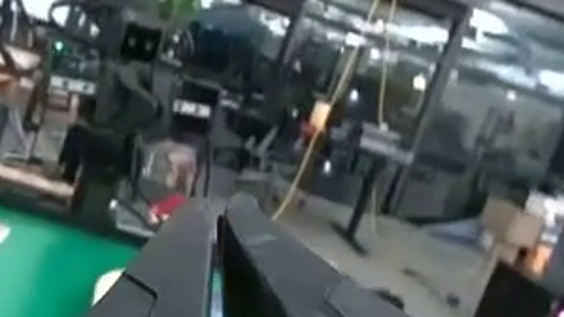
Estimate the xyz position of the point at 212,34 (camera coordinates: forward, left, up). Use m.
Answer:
(4.600, 0.538, 0.939)

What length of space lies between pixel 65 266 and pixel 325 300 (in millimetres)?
603

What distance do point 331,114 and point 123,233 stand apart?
390.8cm

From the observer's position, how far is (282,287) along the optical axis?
0.242 feet

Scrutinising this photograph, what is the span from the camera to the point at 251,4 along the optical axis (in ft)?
15.507

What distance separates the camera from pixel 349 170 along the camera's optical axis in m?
4.679

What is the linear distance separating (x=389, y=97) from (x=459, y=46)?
0.658 meters

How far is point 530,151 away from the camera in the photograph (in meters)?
5.244

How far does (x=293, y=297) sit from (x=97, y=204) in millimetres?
710

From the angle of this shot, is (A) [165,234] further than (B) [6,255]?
No

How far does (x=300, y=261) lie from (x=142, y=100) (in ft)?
1.677

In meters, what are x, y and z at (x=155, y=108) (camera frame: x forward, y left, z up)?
(0.567, 0.120, 0.047)

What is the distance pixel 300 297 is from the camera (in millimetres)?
72

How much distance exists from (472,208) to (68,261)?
4.929 meters

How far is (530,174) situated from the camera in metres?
5.268

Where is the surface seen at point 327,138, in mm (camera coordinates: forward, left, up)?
(4526, -301, 147)

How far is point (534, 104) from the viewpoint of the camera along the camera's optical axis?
5.190m

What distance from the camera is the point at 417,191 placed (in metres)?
5.173

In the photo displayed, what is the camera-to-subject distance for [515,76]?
16.839ft

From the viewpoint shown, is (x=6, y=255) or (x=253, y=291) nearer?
(x=253, y=291)
